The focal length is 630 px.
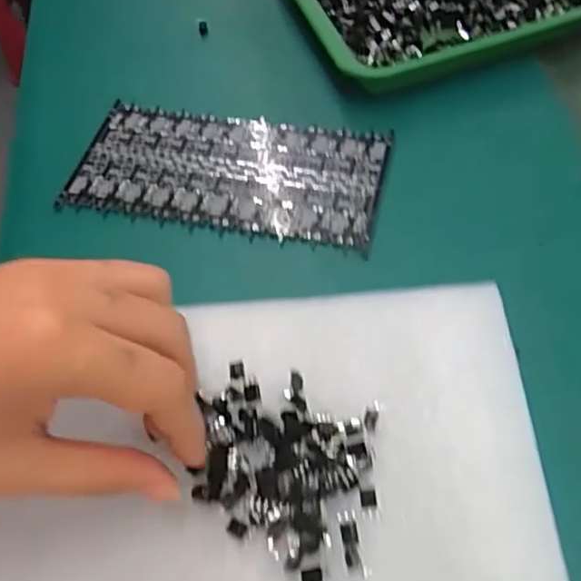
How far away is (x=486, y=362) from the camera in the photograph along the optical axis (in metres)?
0.245

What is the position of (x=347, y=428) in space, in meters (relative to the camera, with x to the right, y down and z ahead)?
(0.021, 0.051, 0.236)

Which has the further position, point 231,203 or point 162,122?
point 162,122

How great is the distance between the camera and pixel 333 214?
0.305m

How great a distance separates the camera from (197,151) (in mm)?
338

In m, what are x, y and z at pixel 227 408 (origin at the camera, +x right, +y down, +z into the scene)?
(-0.024, 0.045, 0.245)

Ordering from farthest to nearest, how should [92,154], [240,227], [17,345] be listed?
[92,154]
[240,227]
[17,345]

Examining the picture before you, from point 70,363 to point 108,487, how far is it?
5.3 centimetres

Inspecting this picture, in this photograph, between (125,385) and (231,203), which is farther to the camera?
(231,203)

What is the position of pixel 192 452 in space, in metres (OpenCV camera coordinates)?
(-0.033, 0.054, 0.215)

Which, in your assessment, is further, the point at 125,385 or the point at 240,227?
the point at 240,227

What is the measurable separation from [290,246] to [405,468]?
12.1cm

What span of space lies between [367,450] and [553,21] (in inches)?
10.35

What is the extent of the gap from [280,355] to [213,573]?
8.2cm

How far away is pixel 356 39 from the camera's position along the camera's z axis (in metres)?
0.360

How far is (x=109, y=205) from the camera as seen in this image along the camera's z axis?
32.3cm

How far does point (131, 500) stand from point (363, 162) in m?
0.194

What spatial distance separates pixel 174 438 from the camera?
20.8 centimetres

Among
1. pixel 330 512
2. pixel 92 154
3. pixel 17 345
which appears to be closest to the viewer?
pixel 17 345

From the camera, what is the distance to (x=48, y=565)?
8.78 inches

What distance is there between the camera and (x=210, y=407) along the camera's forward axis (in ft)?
0.801

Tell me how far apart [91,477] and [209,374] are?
6.4 centimetres

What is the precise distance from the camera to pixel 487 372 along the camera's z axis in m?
0.243
